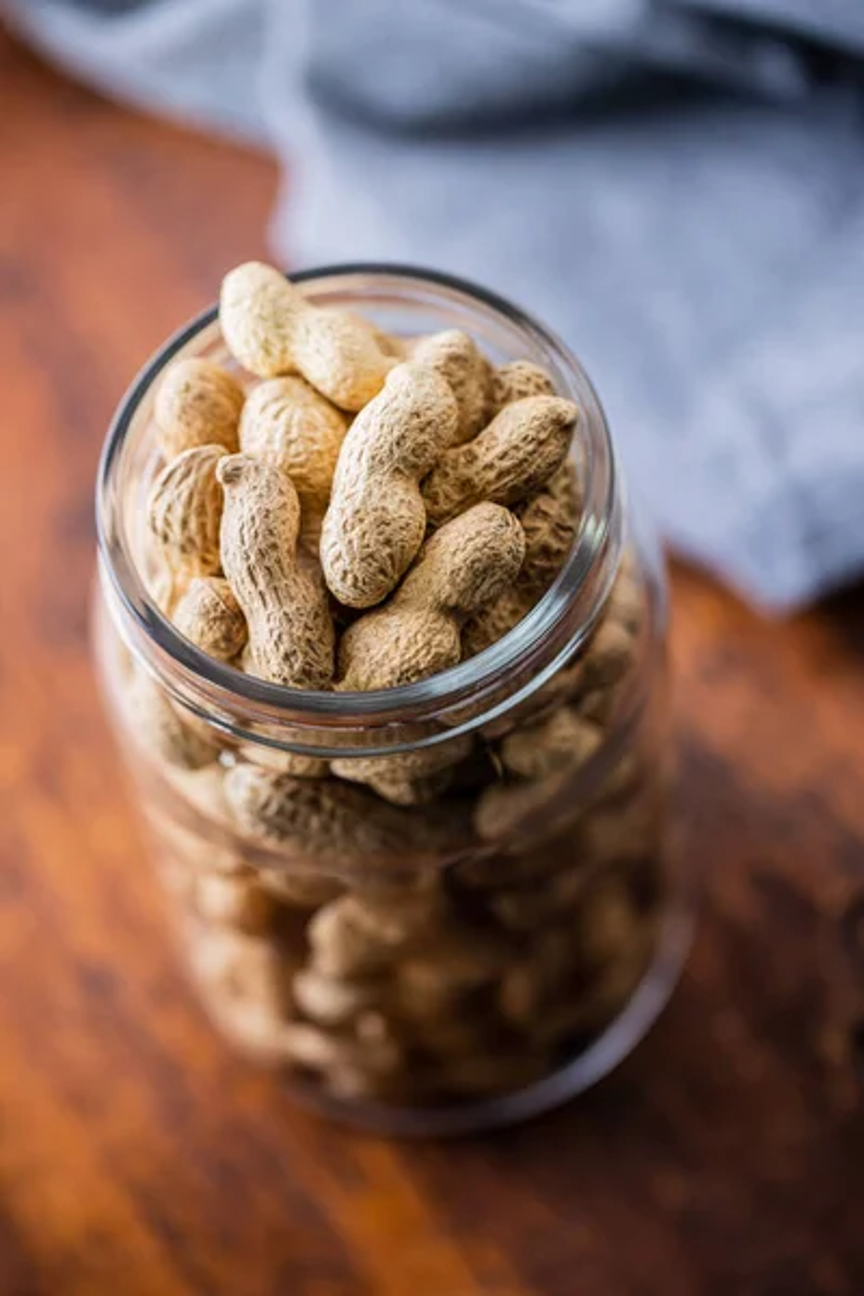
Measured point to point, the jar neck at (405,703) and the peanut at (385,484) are 0.035 metres apart.
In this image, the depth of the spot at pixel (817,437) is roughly 0.543 metres.
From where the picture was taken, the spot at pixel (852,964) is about 0.525 metres away.
